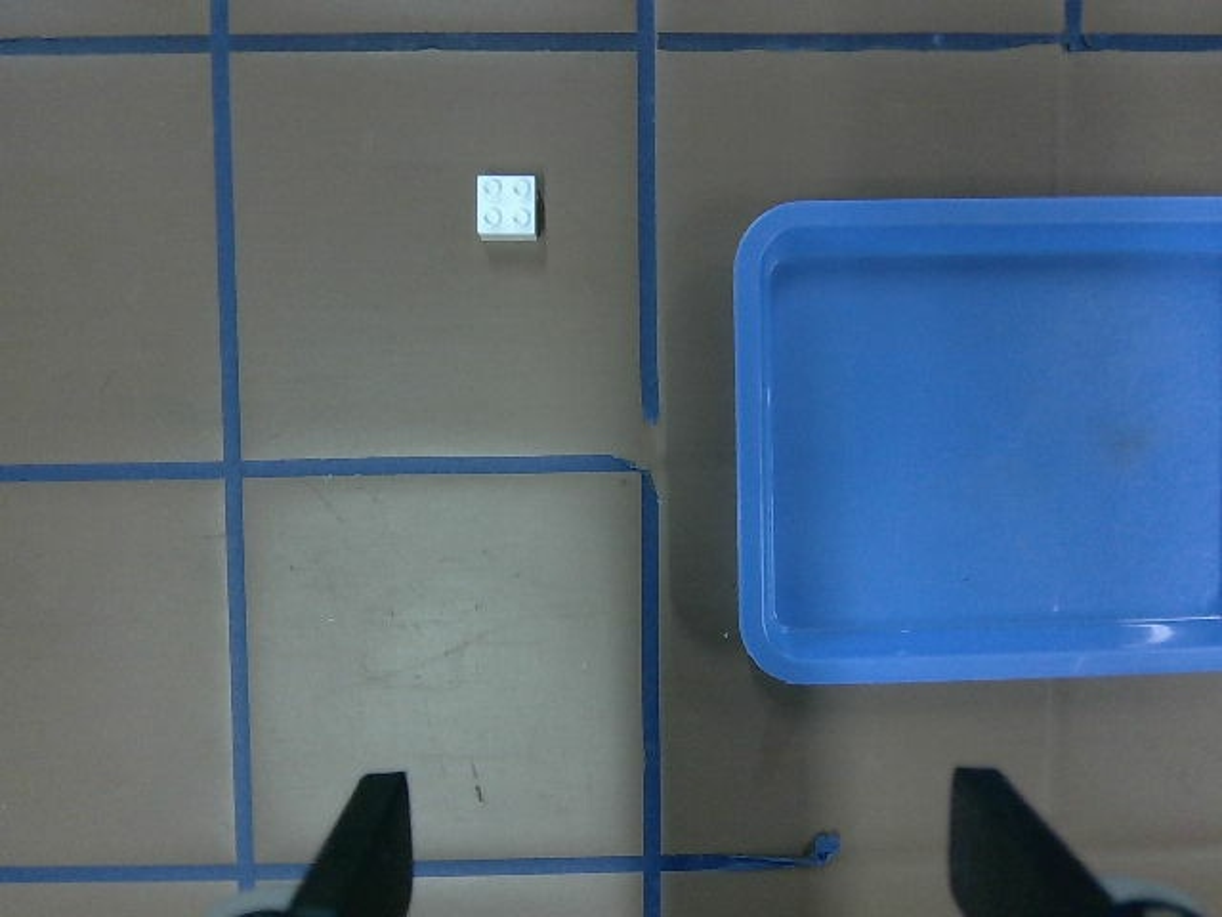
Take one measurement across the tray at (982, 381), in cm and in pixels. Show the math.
True span ≈ 26.4 cm
Edge pixels: (977, 201), (983, 677)
Apparent span = sqrt((983 - 977)^2 + (677 - 201)^2) = 476 px
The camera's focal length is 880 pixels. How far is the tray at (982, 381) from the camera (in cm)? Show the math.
Distance = focal length * true span / apparent span = 880 * 26.4 / 476 = 48.8 cm
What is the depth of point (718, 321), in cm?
51.6
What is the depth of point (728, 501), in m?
0.521
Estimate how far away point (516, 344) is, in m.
0.515
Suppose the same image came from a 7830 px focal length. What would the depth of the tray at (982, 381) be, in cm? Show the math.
Distance = focal length * true span / apparent span = 7830 * 26.4 / 476 = 434.3 cm
